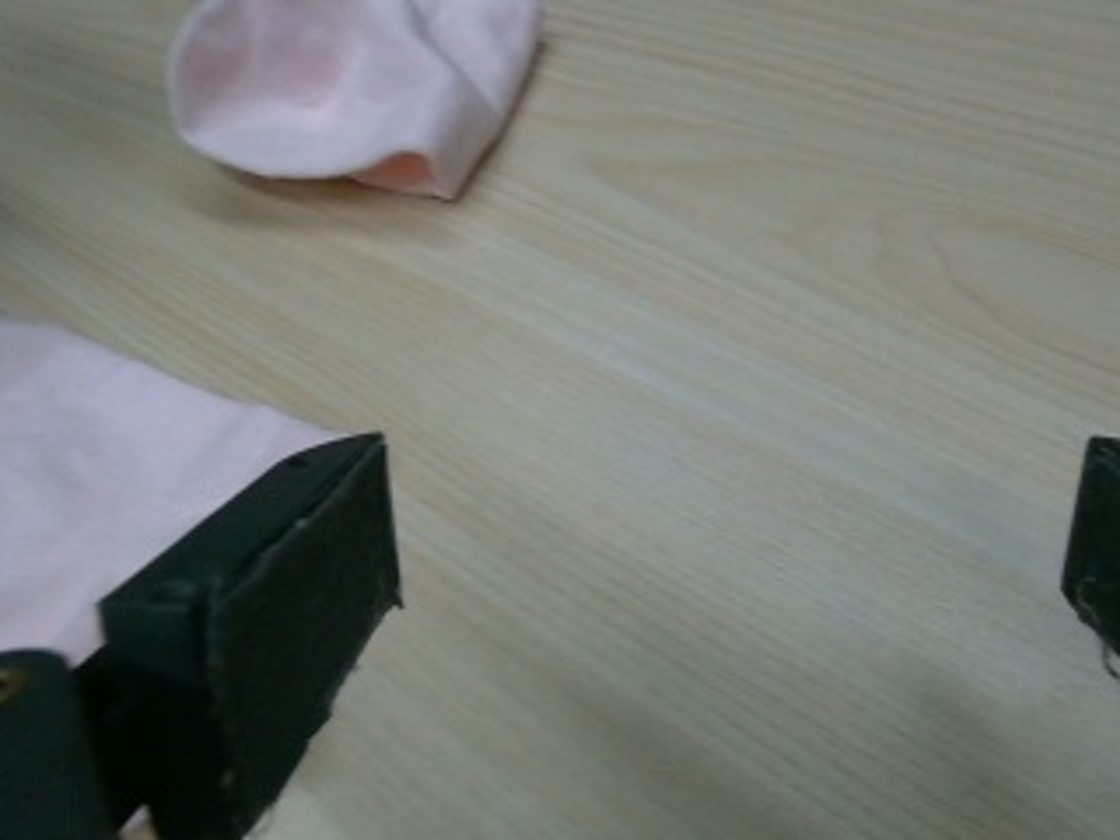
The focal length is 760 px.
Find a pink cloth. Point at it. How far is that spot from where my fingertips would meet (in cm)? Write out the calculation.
Where the fingertips would meet: pixel (720, 463), depth ~ 11.2 cm
Pink cloth: pixel (323, 89), depth ~ 21.5 cm
Forward = object depth - fingertip depth = 21.5 - 11.2 = 10.3 cm
Right of the fingertips ~ -10.4 cm
Down from the fingertips ~ -10.0 cm
Total distance = sqrt(forward**2 + right**2 + down**2) = sqrt(10.3**2 + (-10.4)**2 + (-10.0)**2) = 17.7 cm
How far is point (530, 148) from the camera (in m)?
0.209
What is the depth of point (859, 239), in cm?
17.6
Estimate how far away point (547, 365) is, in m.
0.165
